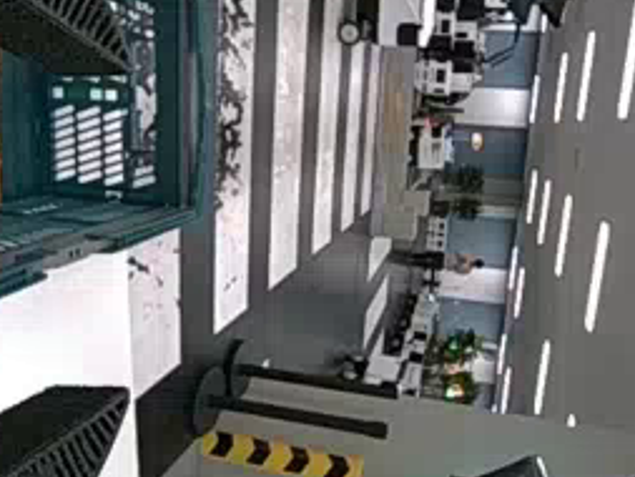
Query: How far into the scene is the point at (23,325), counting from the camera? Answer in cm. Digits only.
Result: 49.8
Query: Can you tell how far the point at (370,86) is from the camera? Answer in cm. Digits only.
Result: 569.8
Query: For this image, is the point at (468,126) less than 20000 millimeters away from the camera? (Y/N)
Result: Y
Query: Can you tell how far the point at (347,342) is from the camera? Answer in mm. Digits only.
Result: 6216
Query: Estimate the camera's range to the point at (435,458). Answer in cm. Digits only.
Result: 261.9
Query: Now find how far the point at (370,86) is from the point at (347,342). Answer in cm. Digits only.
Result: 284.4
